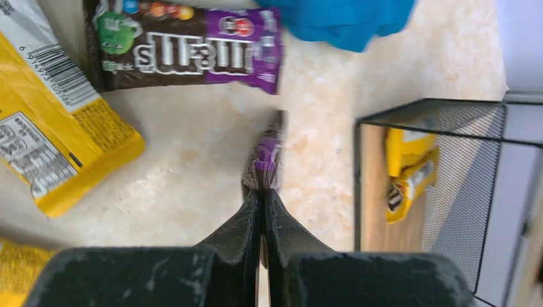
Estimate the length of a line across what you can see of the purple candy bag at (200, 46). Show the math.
Physical size: about 12.1 cm
Edges: (87, 44), (282, 48)
Size in pixels = sqrt((282 - 87)^2 + (48 - 44)^2) = 195 px
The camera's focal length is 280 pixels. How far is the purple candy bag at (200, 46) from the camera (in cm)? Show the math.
Distance = focal length * physical size / size in pixels = 280 * 12.1 / 195 = 17.4 cm
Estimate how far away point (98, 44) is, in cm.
15.2
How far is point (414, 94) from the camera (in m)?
0.375
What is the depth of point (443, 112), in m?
0.326
